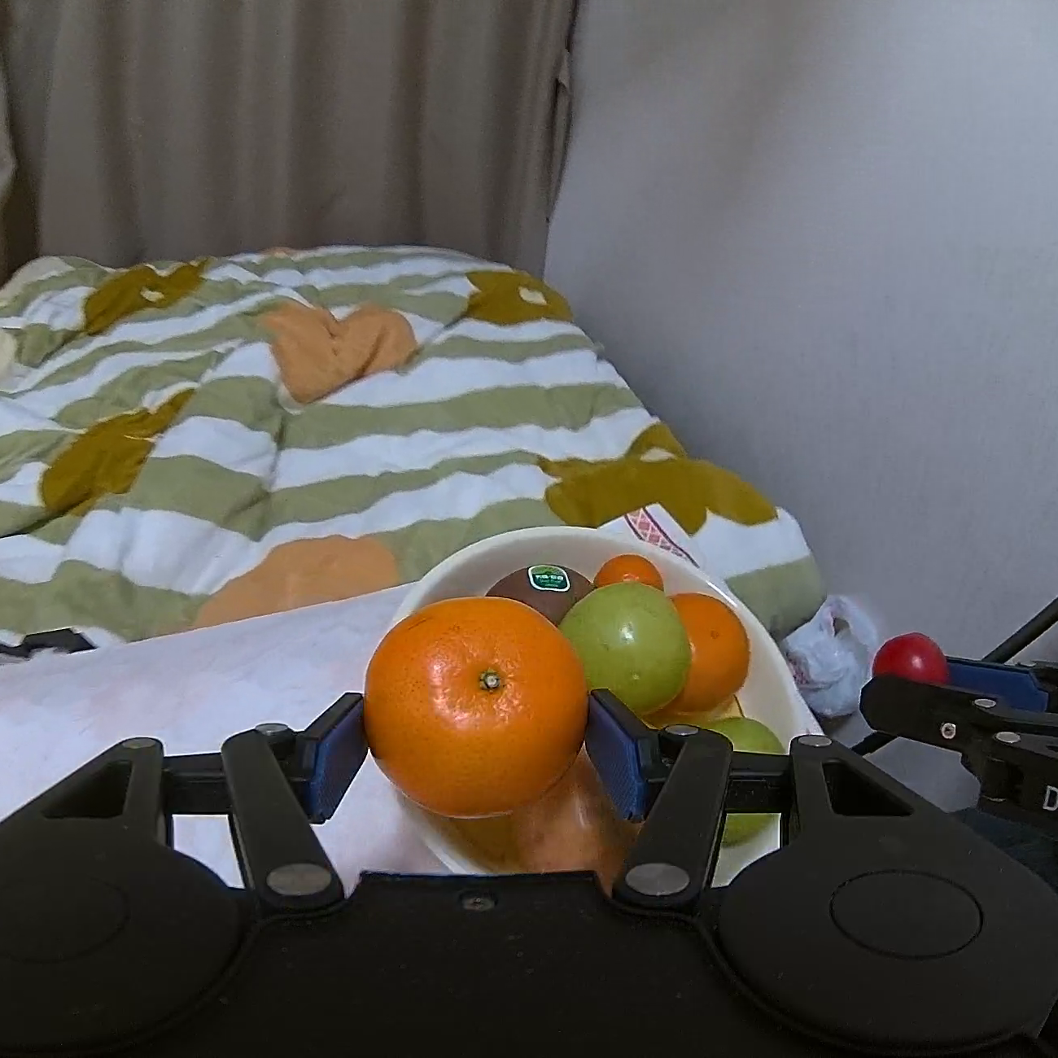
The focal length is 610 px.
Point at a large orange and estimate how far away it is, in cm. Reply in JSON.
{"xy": [478, 692], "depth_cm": 13.0}
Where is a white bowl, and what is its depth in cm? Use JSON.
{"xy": [771, 699], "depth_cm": 27.2}
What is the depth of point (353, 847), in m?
0.22
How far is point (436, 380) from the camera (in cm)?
76.9
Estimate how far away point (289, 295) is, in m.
0.83
